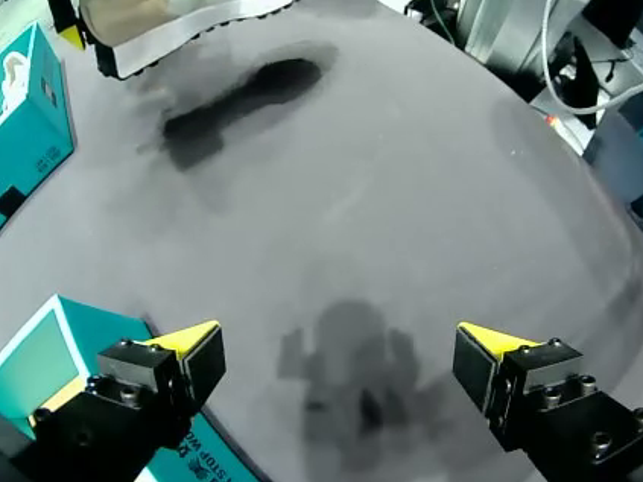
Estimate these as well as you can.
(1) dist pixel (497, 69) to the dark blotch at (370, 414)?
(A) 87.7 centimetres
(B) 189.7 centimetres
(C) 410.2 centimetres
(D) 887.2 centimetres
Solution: A
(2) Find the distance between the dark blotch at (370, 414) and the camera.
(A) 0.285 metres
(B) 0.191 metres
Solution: A
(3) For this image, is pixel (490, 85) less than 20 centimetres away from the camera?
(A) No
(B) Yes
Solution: A
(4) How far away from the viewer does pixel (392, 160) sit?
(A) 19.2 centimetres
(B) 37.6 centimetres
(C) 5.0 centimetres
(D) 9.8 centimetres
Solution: B
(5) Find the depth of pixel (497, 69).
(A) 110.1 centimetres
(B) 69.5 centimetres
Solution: B
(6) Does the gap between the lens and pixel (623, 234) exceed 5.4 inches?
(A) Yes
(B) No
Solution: A
